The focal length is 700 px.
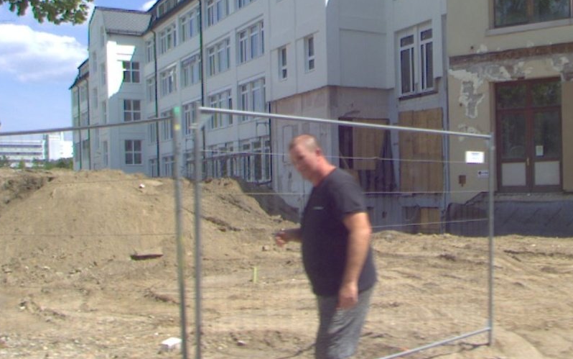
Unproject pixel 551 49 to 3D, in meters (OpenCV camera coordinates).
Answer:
(8.33, -3.93, 21.56)

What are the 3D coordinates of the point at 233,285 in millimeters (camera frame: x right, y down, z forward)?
(-772, 1522, 10631)

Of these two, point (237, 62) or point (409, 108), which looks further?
point (237, 62)

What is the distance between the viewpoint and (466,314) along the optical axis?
8.21 meters

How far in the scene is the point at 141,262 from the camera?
14206 millimetres

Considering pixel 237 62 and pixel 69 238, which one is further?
pixel 237 62

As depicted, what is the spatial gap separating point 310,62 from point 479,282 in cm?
2736

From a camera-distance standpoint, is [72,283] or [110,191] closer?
[72,283]

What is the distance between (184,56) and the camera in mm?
64853

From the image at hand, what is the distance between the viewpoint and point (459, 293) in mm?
9460

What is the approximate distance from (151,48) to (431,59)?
44.1m

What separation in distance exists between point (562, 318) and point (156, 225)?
969 centimetres

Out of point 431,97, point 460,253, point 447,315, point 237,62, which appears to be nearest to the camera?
point 447,315

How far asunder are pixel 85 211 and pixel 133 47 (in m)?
63.3

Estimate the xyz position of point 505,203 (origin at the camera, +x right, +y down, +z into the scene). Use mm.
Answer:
(7144, 761, 22428)

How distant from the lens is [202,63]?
62551 millimetres

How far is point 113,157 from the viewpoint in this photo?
7455 cm

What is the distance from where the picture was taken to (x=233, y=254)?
15.6m

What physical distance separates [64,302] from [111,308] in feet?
3.69

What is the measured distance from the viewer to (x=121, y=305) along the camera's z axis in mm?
9299

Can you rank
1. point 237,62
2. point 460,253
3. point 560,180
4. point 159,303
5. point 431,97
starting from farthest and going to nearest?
point 237,62 > point 431,97 > point 560,180 > point 460,253 > point 159,303

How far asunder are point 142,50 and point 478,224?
194 ft

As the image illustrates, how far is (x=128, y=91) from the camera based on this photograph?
7537 cm
